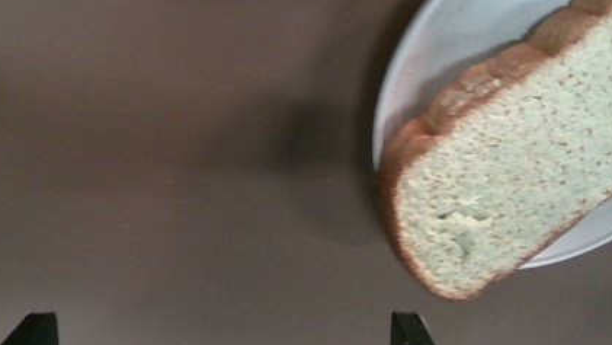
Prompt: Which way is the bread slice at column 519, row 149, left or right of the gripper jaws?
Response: right

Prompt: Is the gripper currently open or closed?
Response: Open

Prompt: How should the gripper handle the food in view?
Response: It should grasp the bread gently, as it is soft and may be crushed or torn.

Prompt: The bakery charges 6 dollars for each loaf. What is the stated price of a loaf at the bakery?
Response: The stated price of a loaf is 6 dollars.

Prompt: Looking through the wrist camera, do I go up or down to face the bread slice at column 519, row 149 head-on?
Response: up

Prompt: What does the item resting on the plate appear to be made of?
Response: Baked dough

